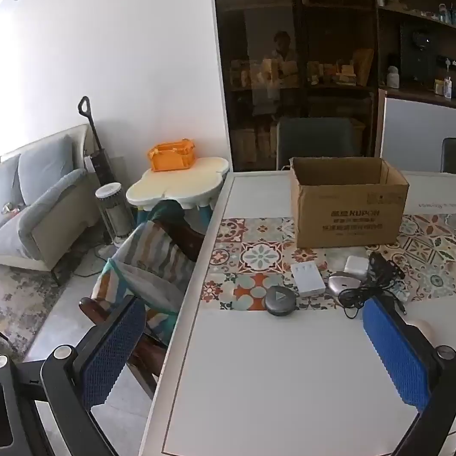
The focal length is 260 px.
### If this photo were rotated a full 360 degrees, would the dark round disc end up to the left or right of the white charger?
Left

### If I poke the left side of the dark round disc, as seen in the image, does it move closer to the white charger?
Yes

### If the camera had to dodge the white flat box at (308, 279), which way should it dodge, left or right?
Left

